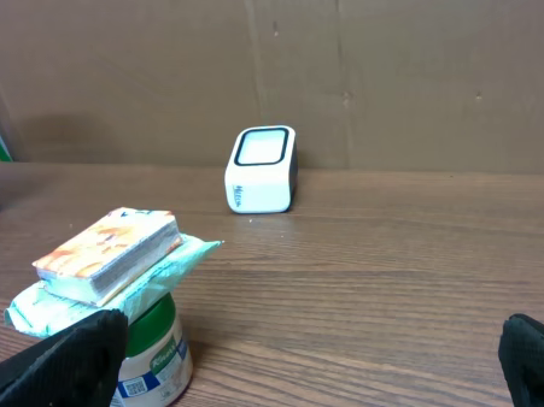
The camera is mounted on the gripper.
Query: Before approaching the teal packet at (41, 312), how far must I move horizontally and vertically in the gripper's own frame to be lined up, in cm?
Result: To center the teal packet at (41, 312) on the tool axis, the gripper moves 16.5 centimeters left and 9.3 centimeters down.
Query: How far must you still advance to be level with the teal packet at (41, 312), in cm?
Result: 10.8 centimeters forward.
